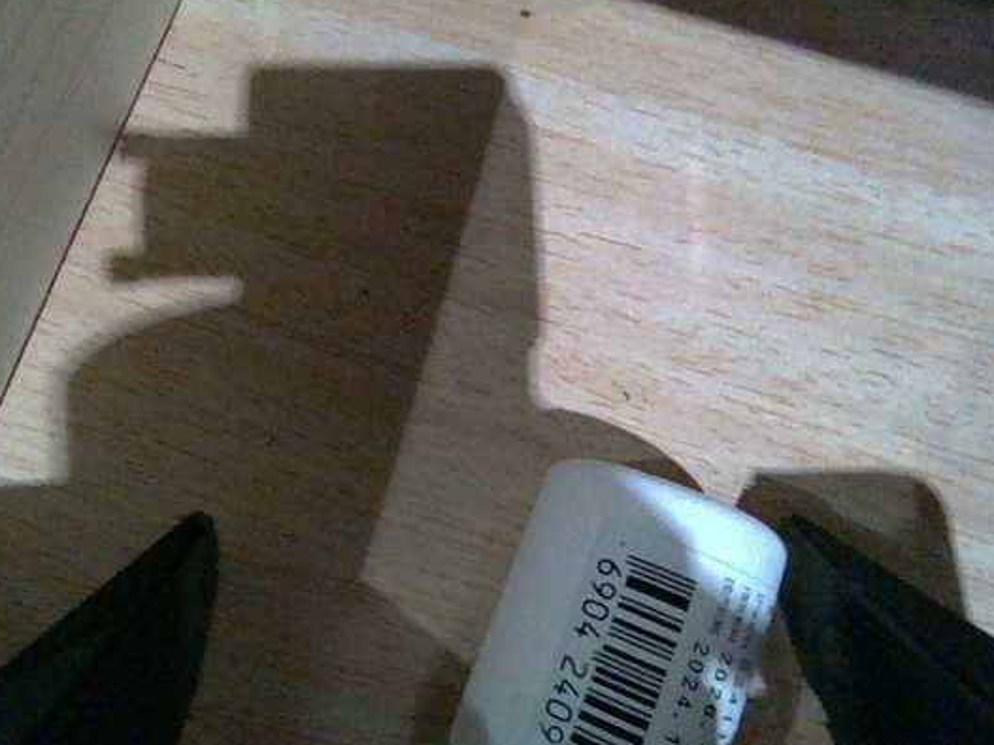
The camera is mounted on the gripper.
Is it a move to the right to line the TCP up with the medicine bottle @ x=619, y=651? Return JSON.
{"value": true}
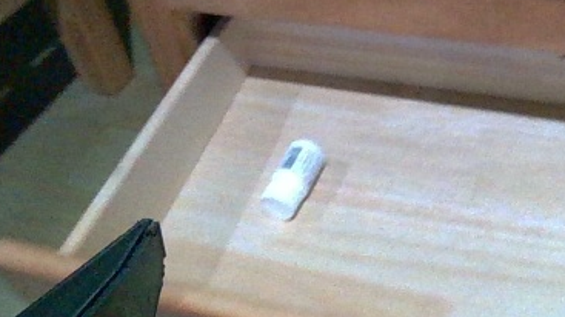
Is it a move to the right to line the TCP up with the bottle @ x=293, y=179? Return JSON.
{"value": false}
